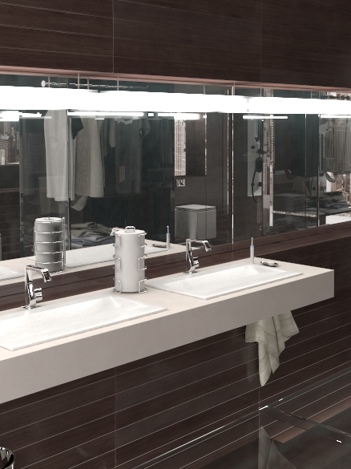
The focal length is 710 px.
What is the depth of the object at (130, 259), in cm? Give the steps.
Endpoints: (128, 226), (130, 292)
True size ≈ 27.9 cm
Size in the image = √((130 - 128)² + (292 - 226)²) = 66 px
Depth = focal length × true size / size in the image = 710 × 27.9 / 66 = 300.1 cm
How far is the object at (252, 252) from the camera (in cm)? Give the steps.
Endpoints: (252, 237), (252, 264)
True size ≈ 13.4 cm
Size in the image = 264 - 237 = 27 px
Depth = focal length × true size / size in the image = 710 × 13.4 / 27 = 352.4 cm
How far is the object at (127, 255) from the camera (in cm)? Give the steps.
Endpoints: (128, 226), (130, 292)
True size ≈ 27.8 cm
Size in the image = √((130 - 128)² + (292 - 226)²) = 66 px
Depth = focal length × true size / size in the image = 710 × 27.8 / 66 = 299.1 cm
